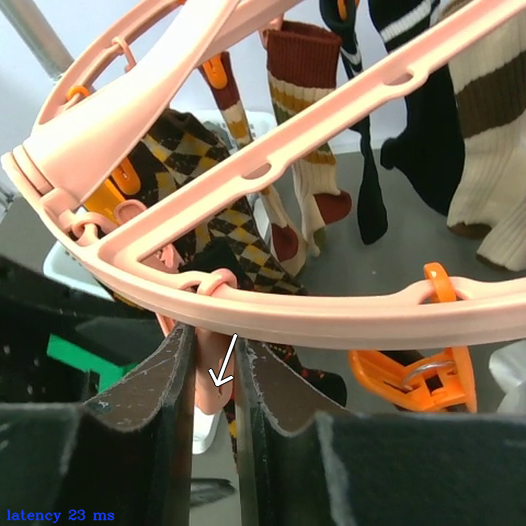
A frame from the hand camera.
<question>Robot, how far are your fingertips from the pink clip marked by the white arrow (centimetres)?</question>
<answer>About 2.0 centimeters.</answer>
